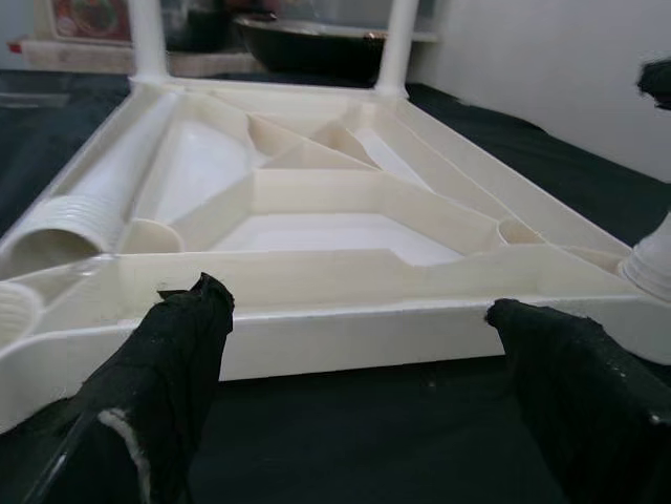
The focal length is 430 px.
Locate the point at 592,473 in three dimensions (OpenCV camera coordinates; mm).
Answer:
(41, 36, 69)

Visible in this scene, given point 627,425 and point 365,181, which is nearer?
point 627,425

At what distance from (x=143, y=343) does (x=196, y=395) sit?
15 mm

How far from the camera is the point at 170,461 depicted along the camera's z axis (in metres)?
0.067

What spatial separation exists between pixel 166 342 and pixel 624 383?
2.82 inches

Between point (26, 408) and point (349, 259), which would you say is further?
point (349, 259)

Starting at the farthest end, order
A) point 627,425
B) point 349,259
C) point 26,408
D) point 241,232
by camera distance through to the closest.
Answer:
point 241,232
point 349,259
point 26,408
point 627,425

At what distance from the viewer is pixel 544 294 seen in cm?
23.4

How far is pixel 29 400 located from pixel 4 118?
490 millimetres

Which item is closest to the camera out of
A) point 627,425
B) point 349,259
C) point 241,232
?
point 627,425

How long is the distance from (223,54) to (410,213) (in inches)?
35.80

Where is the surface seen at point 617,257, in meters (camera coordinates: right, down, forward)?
(0.152, 0.004, 0.237)

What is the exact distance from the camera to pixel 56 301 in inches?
5.98

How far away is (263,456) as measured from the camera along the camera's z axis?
0.533 feet

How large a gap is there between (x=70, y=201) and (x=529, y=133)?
0.685 metres

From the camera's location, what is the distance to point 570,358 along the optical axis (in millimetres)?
75

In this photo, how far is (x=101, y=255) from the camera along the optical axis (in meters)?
0.176

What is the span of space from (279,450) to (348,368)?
0.043 meters

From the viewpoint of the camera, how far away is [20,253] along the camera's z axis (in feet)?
0.579

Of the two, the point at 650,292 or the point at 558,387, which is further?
the point at 650,292

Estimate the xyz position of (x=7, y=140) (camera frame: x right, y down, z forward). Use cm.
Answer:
(-33.4, -11.1, 42.5)

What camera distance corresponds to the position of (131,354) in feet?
0.218

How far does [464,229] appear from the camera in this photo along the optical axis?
272mm
